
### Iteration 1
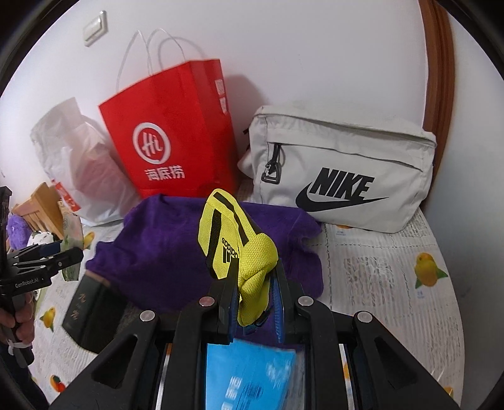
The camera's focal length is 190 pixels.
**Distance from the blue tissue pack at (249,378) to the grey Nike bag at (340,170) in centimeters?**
27.3 centimeters

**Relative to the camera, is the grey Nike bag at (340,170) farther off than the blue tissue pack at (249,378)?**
yes

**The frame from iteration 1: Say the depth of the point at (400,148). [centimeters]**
22.2 centimeters


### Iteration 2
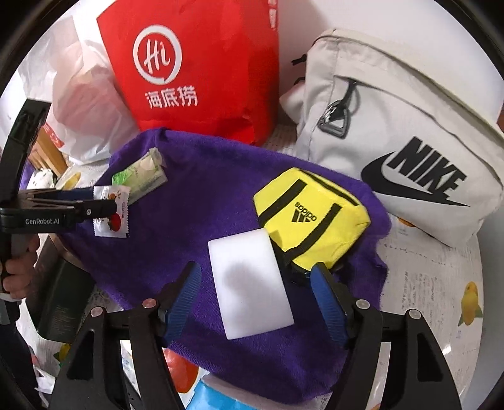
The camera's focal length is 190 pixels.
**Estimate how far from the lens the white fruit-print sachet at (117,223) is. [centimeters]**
18.9 centimeters


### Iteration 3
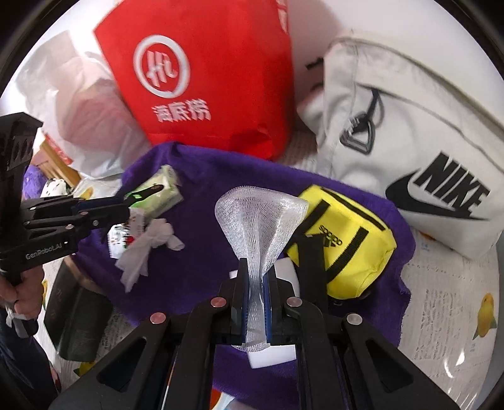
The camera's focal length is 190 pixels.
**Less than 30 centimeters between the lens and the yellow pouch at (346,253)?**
yes

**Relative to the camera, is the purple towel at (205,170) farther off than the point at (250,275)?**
yes

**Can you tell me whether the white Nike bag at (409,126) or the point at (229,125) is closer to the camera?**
the white Nike bag at (409,126)

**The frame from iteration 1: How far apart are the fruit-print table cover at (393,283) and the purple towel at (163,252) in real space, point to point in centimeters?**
37.2 centimeters

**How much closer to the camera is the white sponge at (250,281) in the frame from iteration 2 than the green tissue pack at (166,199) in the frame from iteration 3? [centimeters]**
8.2 centimeters

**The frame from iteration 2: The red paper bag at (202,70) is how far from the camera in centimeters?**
15.9 centimeters

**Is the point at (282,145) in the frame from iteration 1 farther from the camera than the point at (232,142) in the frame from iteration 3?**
yes

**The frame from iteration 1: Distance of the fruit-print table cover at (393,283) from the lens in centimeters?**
21.4 centimeters

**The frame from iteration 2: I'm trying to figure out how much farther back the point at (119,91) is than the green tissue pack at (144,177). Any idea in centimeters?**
3.3 centimeters

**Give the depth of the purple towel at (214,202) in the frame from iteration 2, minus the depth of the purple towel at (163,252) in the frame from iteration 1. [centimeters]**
-9.5 centimeters

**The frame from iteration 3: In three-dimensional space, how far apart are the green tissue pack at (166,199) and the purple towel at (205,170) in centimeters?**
6.3 centimeters

